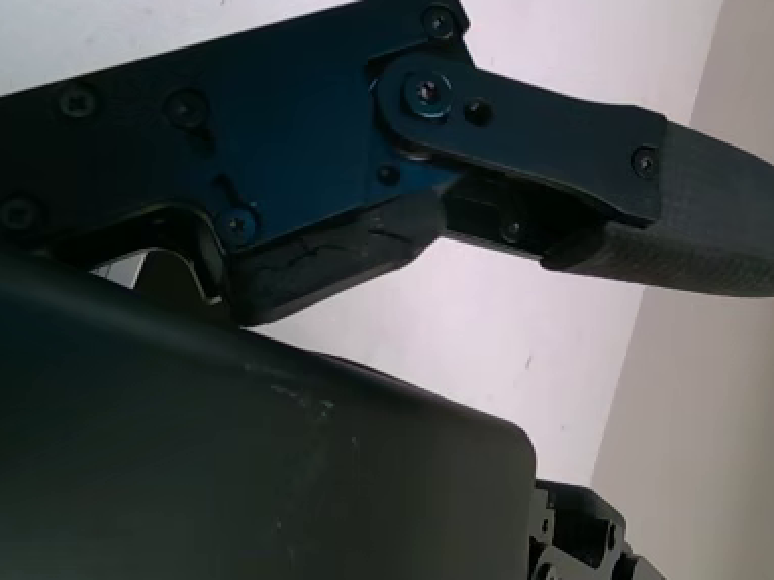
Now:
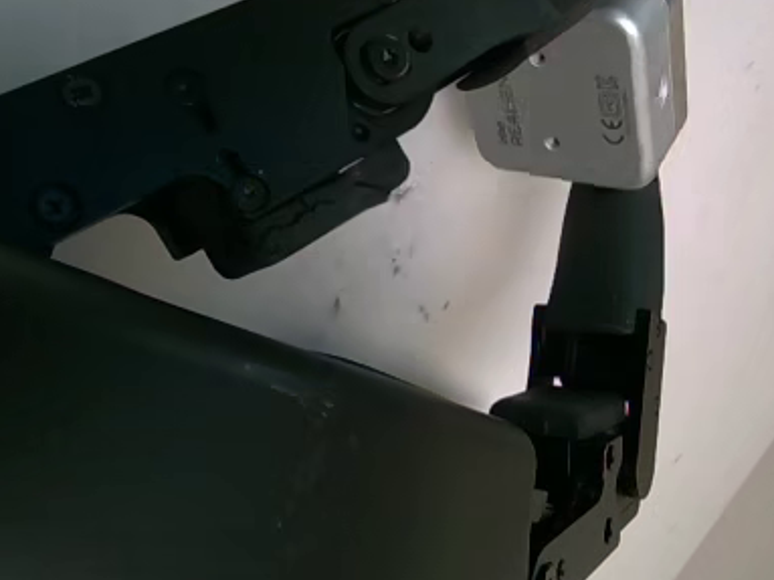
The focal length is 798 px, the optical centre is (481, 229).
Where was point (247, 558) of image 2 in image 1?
on the gripper
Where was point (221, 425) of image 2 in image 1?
on the gripper
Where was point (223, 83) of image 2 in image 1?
on the gripper
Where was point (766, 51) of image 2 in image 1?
out of view
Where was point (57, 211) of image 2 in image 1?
on the gripper
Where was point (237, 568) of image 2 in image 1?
on the gripper
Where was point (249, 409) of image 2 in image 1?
on the gripper
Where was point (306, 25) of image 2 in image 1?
on the gripper
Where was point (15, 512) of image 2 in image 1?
on the gripper
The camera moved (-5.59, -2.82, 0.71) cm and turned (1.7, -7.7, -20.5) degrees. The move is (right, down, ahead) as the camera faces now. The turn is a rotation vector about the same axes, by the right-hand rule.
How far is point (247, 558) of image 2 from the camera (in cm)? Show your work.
In image 1: it moves with the camera, so can't triangulate
Estimated depth ~ 6.5 cm
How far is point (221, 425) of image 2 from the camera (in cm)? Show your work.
In image 1: it moves with the camera, so can't triangulate
Estimated depth ~ 6.2 cm
